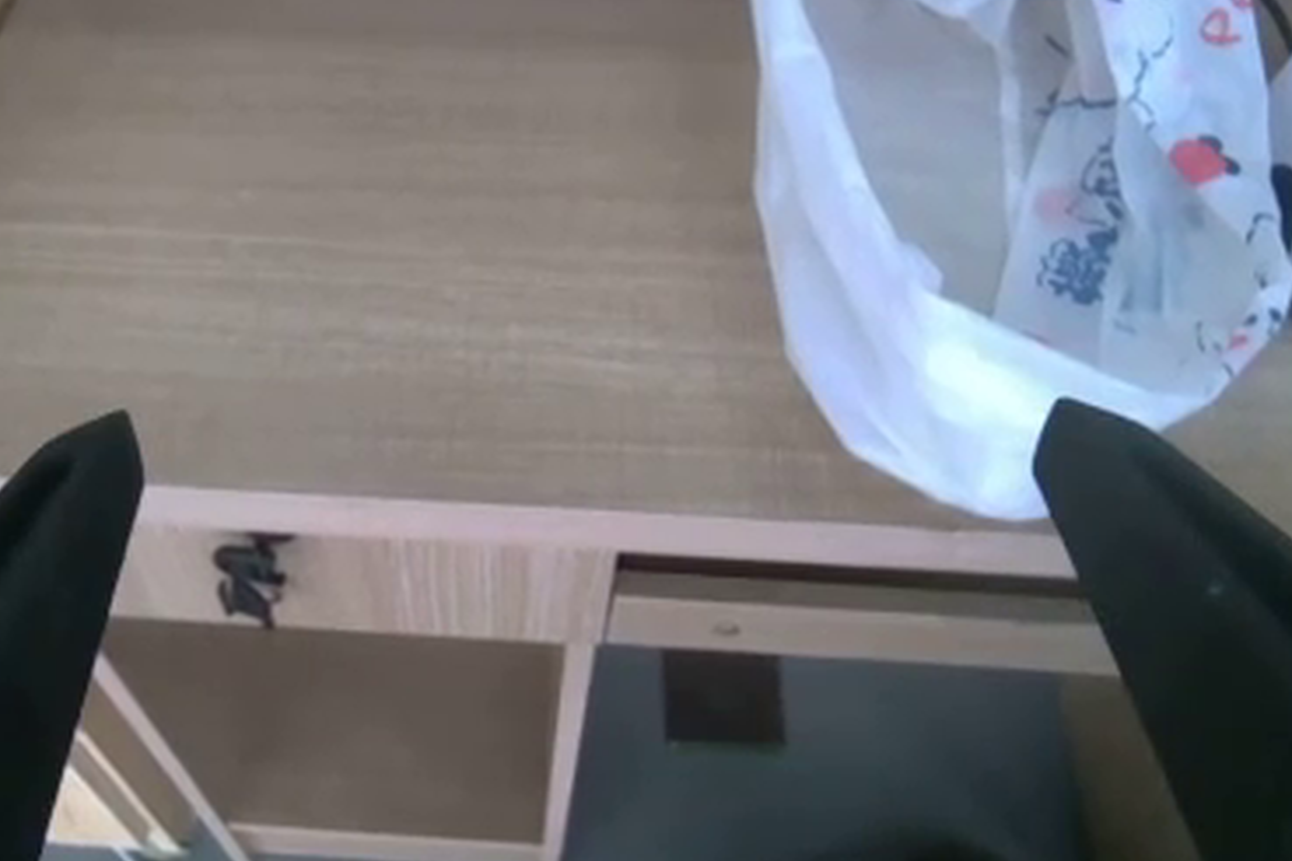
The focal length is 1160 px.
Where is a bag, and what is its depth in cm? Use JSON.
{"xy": [1017, 201], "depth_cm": 50.9}
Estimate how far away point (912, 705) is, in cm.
113.1
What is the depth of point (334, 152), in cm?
52.8
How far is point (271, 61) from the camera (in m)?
0.565
